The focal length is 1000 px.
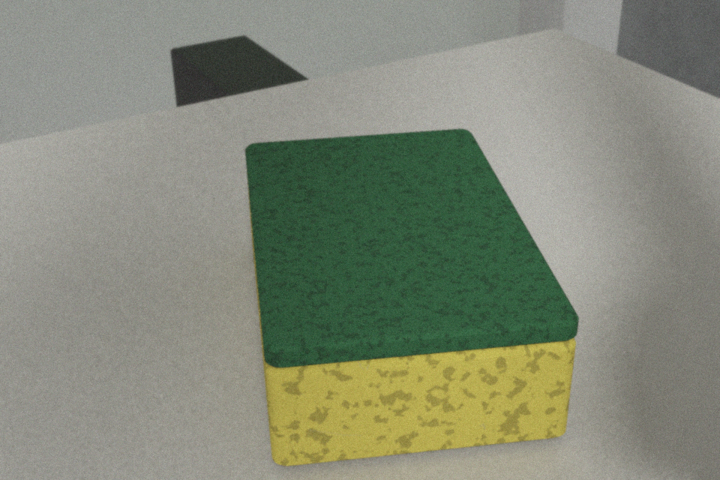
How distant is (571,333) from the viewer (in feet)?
0.77

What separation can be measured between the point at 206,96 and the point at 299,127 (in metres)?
1.06

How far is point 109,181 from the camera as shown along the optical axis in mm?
382

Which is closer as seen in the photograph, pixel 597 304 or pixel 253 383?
pixel 253 383

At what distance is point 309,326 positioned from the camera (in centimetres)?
23.3

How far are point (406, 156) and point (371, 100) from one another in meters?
0.14

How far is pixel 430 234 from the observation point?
0.884 ft

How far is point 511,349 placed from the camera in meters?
0.24

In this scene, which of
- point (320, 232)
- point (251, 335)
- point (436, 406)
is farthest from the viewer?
point (251, 335)

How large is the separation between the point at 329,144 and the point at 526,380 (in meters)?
0.12

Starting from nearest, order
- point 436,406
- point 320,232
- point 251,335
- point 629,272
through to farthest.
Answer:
point 436,406, point 320,232, point 251,335, point 629,272

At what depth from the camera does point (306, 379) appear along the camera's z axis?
0.23 m

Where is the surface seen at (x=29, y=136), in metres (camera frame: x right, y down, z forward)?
(-0.732, -0.230, 2.224)

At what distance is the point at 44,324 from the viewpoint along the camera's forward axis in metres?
0.30

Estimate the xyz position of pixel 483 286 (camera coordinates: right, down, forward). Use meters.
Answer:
(0.030, 0.011, 0.247)

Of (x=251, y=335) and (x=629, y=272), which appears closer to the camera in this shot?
(x=251, y=335)

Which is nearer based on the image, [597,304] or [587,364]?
[587,364]

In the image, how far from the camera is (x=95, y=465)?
247mm

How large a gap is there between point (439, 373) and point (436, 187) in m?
0.07

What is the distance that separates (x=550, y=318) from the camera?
9.23 inches

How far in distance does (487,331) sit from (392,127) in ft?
0.67

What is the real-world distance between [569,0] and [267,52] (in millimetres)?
490

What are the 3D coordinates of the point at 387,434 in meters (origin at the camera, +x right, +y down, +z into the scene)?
(0.007, 0.047, 0.242)
